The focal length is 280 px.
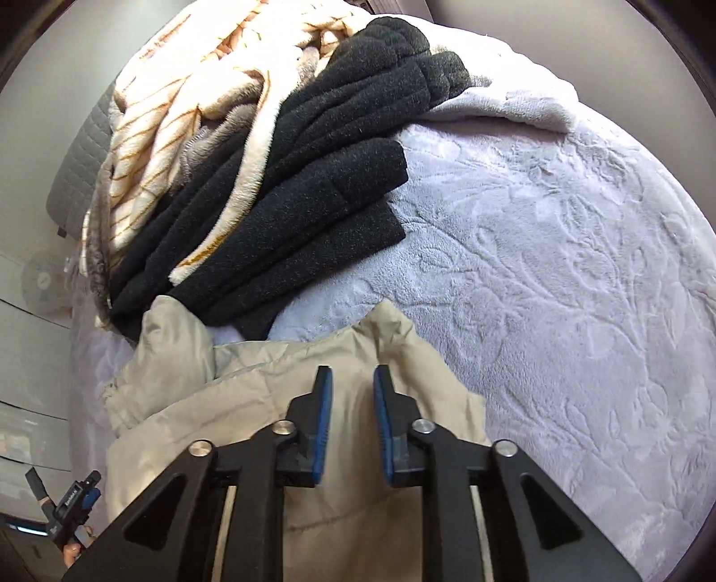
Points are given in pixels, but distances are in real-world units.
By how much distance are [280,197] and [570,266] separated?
8.25 inches

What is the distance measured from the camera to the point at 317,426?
7.8cm

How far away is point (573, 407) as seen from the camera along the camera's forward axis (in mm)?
112

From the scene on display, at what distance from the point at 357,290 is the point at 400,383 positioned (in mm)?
81

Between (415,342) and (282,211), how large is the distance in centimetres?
13.4

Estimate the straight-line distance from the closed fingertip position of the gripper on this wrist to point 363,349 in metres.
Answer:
0.035

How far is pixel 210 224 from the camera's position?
21.2 cm

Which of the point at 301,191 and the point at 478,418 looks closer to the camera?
the point at 478,418

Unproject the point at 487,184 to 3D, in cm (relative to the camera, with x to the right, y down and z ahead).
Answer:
(9.9, -8.7, 17.0)

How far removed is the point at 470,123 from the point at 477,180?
73 millimetres

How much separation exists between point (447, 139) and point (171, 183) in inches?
11.22

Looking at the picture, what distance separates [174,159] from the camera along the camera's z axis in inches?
8.82

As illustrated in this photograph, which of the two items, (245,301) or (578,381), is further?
(245,301)

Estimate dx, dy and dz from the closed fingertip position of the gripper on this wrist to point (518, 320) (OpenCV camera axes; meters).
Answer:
(0.098, -0.027, 0.013)

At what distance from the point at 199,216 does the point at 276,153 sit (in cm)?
8.8

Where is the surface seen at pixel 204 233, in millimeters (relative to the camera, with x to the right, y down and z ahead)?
(-132, -63, 216)

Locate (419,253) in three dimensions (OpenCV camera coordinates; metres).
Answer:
(0.046, -0.035, 0.184)

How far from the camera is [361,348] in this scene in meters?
0.164

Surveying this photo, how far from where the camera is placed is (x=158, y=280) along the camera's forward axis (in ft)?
0.777

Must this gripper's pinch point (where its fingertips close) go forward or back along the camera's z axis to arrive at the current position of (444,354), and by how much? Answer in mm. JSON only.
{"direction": "forward", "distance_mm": 29}

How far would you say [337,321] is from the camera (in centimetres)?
19.9

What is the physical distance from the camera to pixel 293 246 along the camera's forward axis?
20.7cm

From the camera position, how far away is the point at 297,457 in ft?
0.215

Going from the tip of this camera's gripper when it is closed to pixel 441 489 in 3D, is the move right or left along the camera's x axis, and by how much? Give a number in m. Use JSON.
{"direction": "right", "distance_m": 0.019}

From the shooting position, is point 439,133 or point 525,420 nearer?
point 525,420
